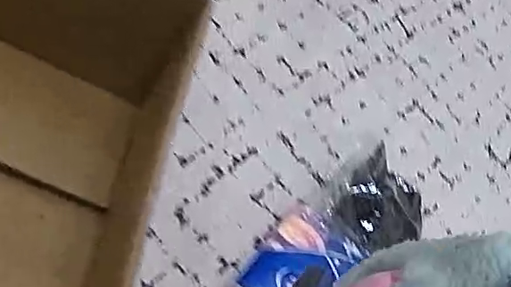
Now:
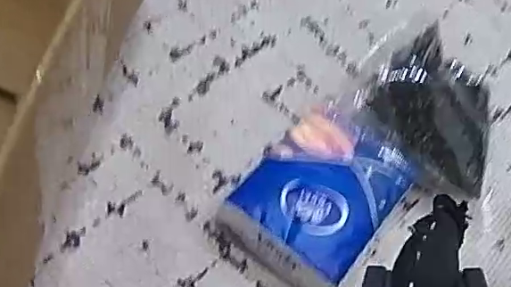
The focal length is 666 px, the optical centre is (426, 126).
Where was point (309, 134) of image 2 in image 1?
[291, 232]
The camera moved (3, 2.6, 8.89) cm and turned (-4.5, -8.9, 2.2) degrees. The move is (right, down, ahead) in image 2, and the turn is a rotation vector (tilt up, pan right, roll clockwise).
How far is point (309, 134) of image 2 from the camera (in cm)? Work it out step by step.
In image 1: (291, 232)
Lens distortion: small
Without the rotation = (291, 232) rotated by (4.5, 8.9, -2.2) degrees = (400, 180)
Shift in x = 400 - 309 = 91 px
Pixels from centre = 400 - 426 = -26 px
Depth = (focal length * move right - pixels from centre * move ahead) / shift = (666 * 3 - (-26) * 8.89) / 91 = (1998 - (-231.14)) / 91 = 2229.14 / 91 = 24.5 cm
